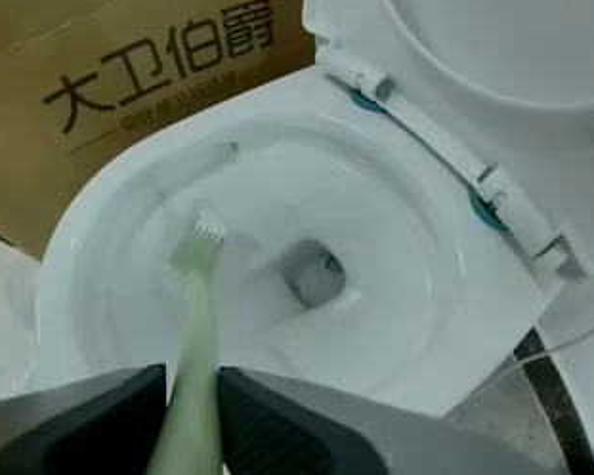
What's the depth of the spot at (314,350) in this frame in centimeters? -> 31.2
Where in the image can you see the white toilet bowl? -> (403,342)
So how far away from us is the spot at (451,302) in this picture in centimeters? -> 23.7
